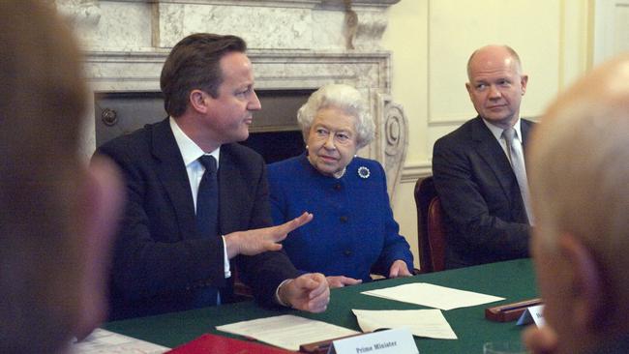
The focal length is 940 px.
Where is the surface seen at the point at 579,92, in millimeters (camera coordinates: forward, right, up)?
(721, 202, 65)

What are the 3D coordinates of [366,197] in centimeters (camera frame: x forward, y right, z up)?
(378, 21, -8)

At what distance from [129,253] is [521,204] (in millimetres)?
1942

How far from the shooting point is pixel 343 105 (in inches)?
148

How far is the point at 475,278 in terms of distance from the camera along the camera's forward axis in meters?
2.99

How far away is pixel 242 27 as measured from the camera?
5168 millimetres

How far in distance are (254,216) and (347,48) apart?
2.79m

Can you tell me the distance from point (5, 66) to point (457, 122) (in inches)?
228

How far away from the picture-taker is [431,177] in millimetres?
4066

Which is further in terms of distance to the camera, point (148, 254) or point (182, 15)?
point (182, 15)

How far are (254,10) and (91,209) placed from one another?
4815 millimetres

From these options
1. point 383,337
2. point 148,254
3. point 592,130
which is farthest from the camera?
point 148,254

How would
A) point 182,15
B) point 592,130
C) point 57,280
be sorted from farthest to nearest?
point 182,15 → point 592,130 → point 57,280

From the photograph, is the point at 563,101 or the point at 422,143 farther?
the point at 422,143

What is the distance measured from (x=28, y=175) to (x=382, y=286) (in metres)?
2.43

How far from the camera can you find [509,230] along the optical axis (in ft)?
12.2

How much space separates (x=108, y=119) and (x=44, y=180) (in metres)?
4.47

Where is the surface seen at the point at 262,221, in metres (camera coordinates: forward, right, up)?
(3.06, -0.17, -0.14)

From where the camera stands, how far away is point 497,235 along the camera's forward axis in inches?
147

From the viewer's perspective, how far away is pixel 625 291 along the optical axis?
67 centimetres

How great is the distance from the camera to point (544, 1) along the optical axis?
21.1ft

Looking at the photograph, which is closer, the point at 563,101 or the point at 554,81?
the point at 563,101

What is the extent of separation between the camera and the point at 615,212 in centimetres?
66
